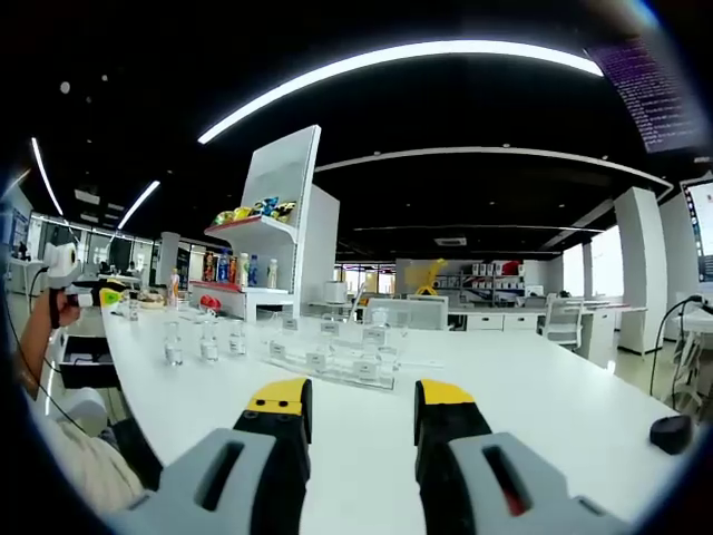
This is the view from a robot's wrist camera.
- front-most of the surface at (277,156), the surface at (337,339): The surface at (337,339)
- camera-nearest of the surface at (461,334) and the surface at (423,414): The surface at (423,414)
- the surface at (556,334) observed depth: 5.9 ft
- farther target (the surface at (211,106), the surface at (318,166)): The surface at (318,166)
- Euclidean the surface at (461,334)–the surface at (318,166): 10.6 ft
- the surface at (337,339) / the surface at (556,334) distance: 8.2 ft
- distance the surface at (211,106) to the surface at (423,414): 10.3 ft
